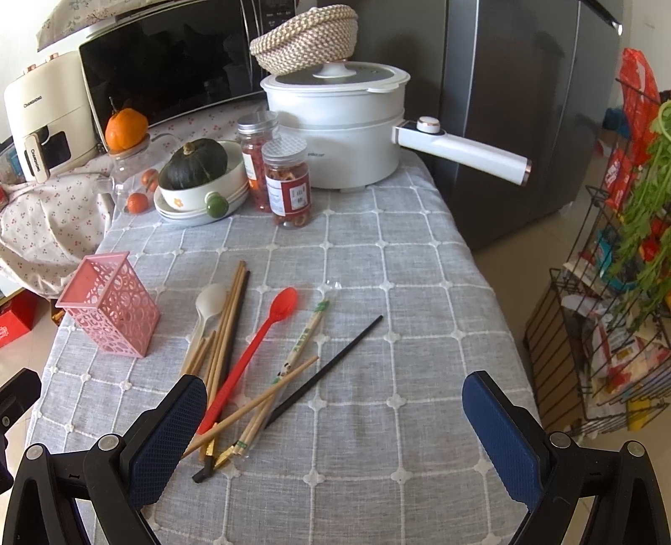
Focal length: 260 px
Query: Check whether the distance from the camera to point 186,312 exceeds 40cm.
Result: No
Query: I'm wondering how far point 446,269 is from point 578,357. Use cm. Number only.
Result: 29.0
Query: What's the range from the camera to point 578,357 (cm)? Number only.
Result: 37.1
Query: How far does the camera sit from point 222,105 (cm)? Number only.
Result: 57.1
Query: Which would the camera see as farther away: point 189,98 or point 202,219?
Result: point 189,98
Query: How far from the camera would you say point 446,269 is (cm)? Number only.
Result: 36.4
